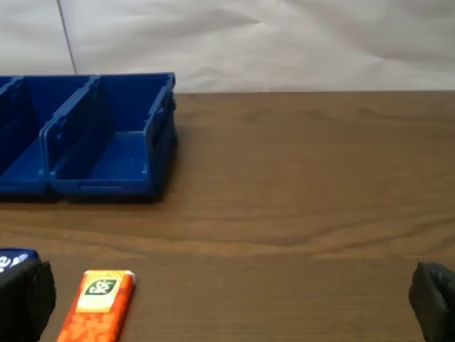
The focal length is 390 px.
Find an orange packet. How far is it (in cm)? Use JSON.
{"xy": [92, 326], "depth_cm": 25.5}
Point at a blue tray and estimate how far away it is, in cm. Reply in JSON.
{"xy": [68, 135], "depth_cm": 38.8}
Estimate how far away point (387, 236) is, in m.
0.342
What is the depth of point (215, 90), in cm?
60.9
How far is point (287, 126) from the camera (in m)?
0.526
